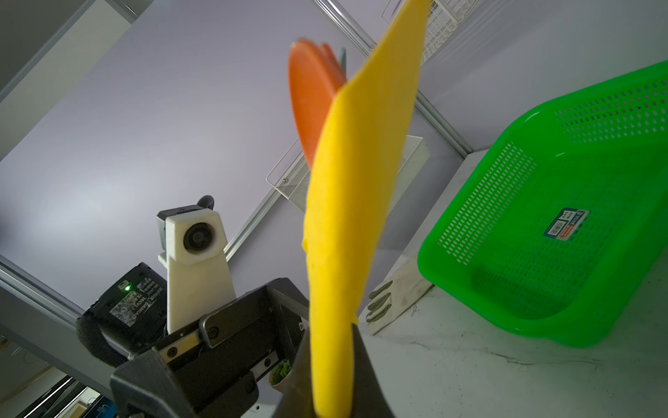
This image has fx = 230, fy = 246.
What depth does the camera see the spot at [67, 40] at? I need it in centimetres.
72.4 centimetres.

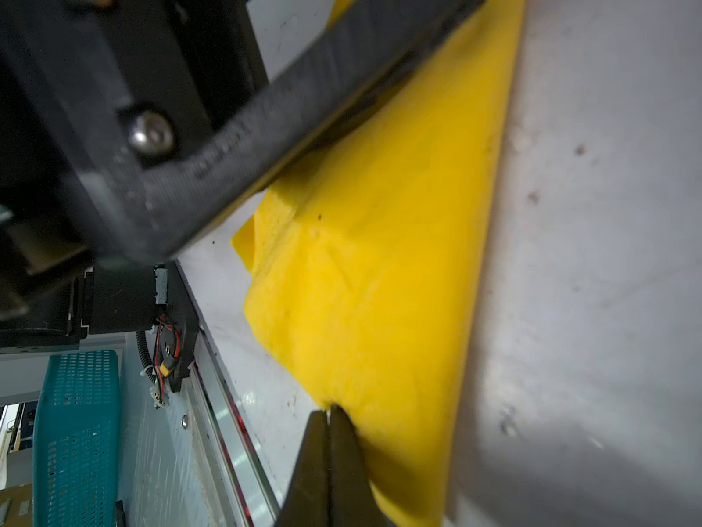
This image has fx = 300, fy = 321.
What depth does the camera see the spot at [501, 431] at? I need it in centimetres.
6.6 centimetres.

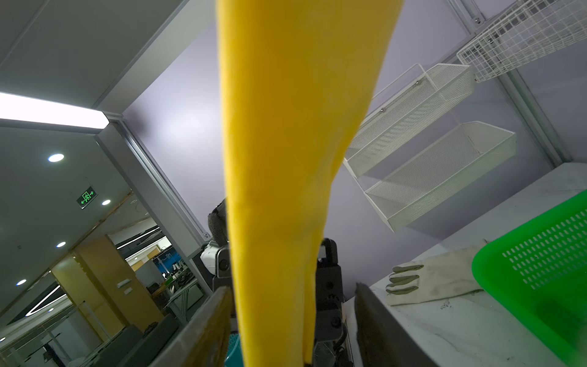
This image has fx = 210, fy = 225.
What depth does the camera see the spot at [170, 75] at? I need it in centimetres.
69.1 centimetres.

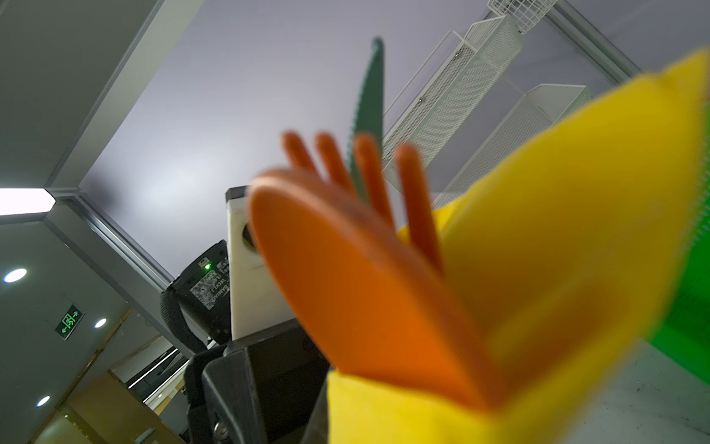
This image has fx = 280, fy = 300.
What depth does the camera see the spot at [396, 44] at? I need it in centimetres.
60.9 centimetres.

